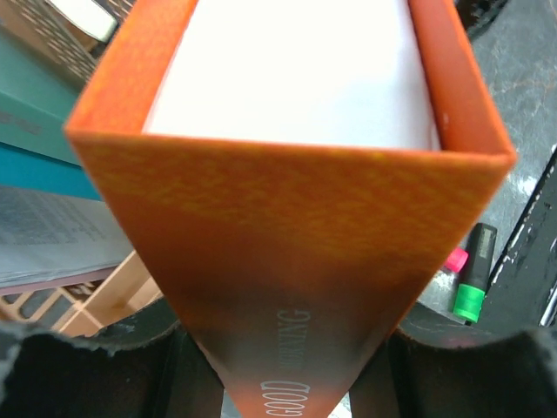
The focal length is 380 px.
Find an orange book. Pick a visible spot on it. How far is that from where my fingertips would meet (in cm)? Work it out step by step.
Where the fingertips would meet: at (287, 257), depth ≈ 14.9 cm
Orange book: at (257, 126), depth ≈ 6.2 cm
Forward = object depth - fingertip depth = 6.2 - 14.9 = -8.7 cm
Right of the fingertips ≈ -0.4 cm
Down from the fingertips ≈ -3.2 cm
Total distance = √(forward² + right² + down²) = √((-8.7)² + (-0.4)² + (-3.2)²) = 9.3 cm
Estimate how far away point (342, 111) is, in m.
0.064
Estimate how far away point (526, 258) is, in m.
0.412
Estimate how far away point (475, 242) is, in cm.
40.5
